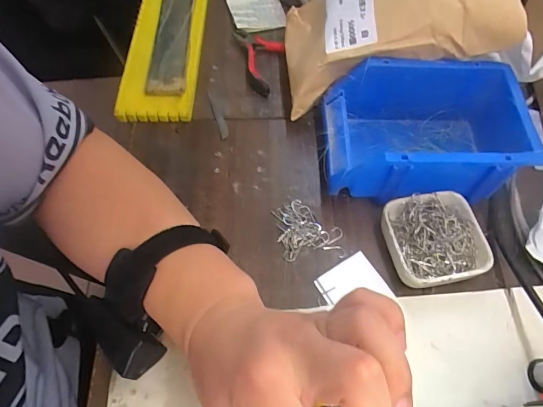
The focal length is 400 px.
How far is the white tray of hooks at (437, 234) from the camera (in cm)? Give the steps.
Opposite edges: (420, 194), (451, 283)
True size ≈ 8.6 cm
Size in the image = √((451 − 420)² + (283 − 194)²) = 94 px
Distance = focal length × true size ÷ size in the image = 400 × 8.6 ÷ 94 = 36.6 cm
